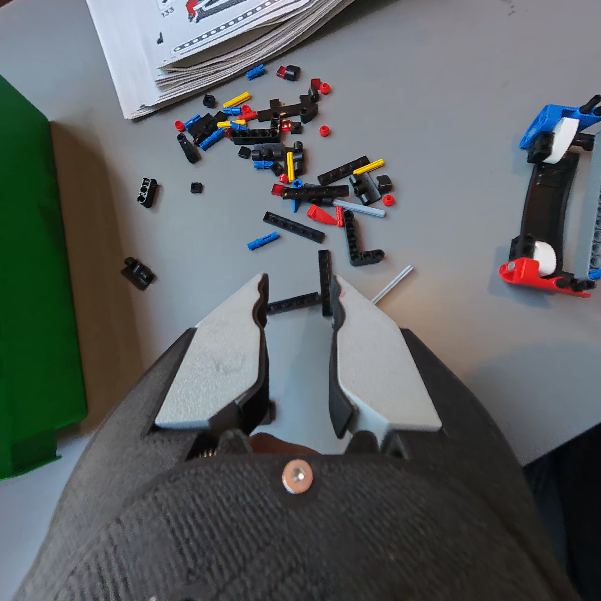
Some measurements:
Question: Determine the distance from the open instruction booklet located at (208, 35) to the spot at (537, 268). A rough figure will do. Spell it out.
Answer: twenty-nine centimetres

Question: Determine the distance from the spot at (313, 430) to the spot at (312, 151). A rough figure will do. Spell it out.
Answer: twenty-one centimetres

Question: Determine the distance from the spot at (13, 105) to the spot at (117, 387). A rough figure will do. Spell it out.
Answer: twenty-three centimetres

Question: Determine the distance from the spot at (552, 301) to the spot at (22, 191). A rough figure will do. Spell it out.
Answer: thirty-seven centimetres

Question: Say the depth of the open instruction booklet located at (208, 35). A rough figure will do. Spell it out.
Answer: twenty centimetres

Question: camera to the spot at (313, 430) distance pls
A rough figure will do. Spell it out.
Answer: seventeen centimetres

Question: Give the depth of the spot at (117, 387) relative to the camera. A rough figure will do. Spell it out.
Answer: eighteen centimetres

